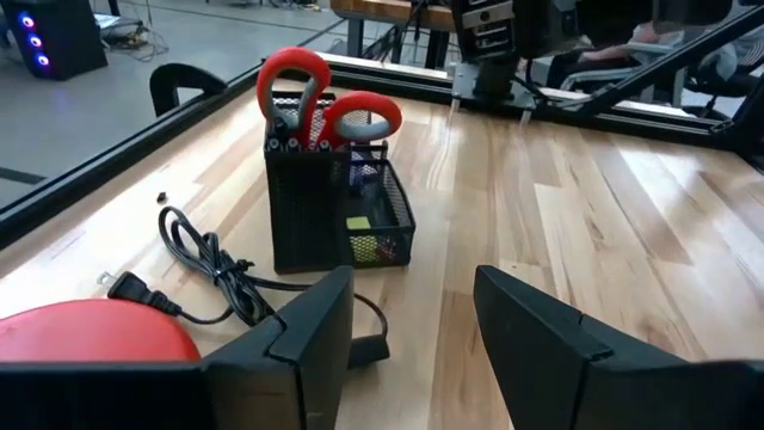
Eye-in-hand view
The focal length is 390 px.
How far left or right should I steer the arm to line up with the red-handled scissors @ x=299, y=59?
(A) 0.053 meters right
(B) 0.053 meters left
B
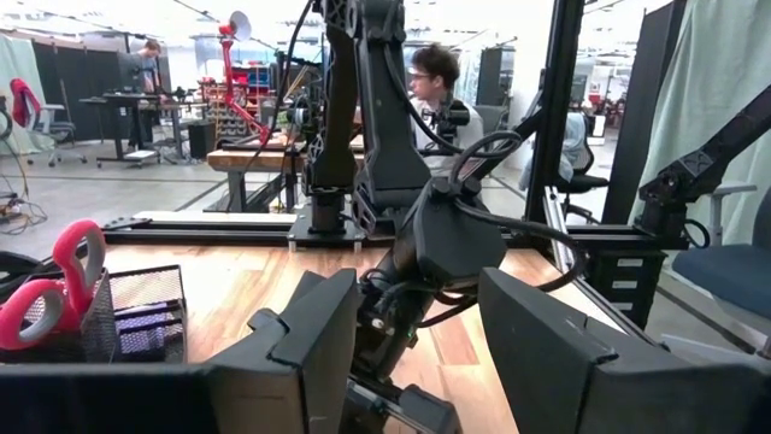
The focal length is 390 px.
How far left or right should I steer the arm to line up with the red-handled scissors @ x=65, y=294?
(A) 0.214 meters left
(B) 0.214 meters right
A
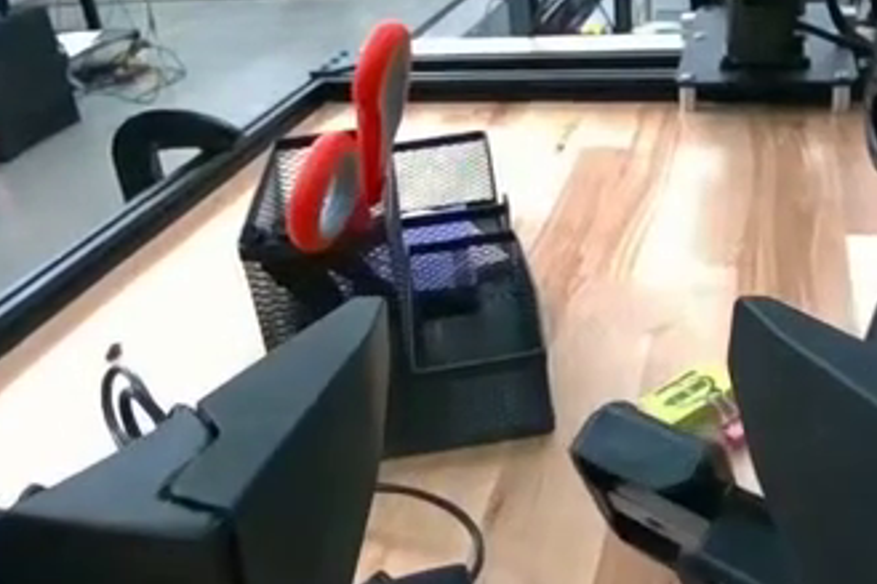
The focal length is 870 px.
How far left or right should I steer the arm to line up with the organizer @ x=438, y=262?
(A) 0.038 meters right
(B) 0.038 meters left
B
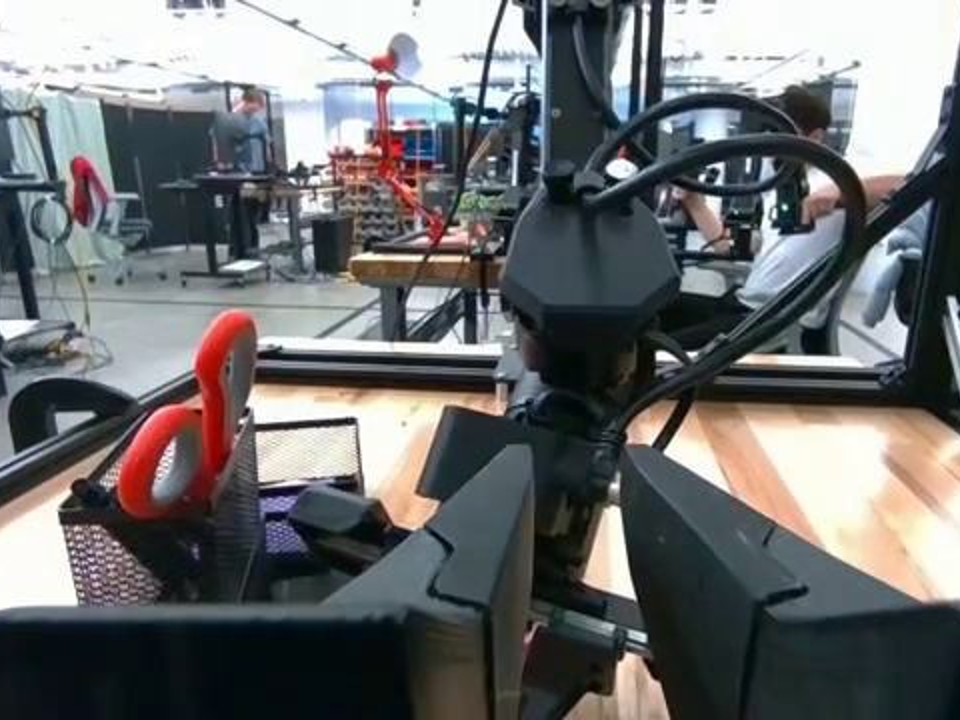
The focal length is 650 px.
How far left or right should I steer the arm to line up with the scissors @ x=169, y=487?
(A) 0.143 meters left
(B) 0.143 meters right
A
